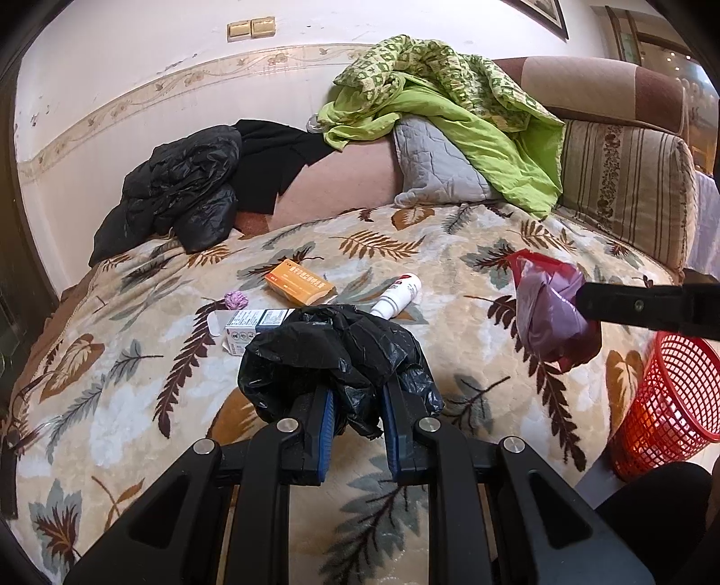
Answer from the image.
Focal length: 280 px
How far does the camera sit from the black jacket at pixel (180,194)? 0.514 meters
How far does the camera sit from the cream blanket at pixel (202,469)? 0.055 meters
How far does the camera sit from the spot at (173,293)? 0.363 meters
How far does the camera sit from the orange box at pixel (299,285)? 0.300 meters
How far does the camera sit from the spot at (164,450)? 0.154 meters
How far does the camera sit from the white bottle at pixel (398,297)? 0.270 meters
